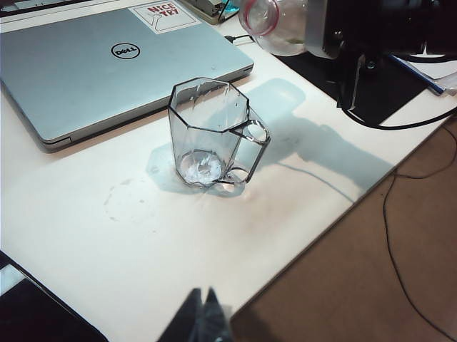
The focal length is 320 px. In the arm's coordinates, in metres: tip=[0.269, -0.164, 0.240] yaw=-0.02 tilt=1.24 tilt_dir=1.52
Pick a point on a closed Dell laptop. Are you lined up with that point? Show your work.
Closed Dell laptop: pixel (107, 70)
Going straight down, the gripper lands: below the image
Gap right in the image ~ -0.152 m
Gap up in the image ~ 0.360 m
Image right, in the arm's axes = (cos(yaw), sin(yaw)) = (cos(-0.02), sin(-0.02)) = (1.000, -0.020)
Image up, in the arm's axes = (-sin(yaw), cos(yaw)) = (0.020, 1.000)
Move = gap right * image right + gap up * image up = -0.152 * (1.000, -0.020) + 0.360 * (0.020, 1.000) = (-0.145, 0.363) m
Target = tip + move = (0.269, -0.164) + (-0.145, 0.363) = (0.124, 0.199) m
Length of the move = sqrt((-0.145)**2 + 0.363**2) = 0.391 m
Lined up (within 0.02 m)? 0.391 >= 0.02, so no
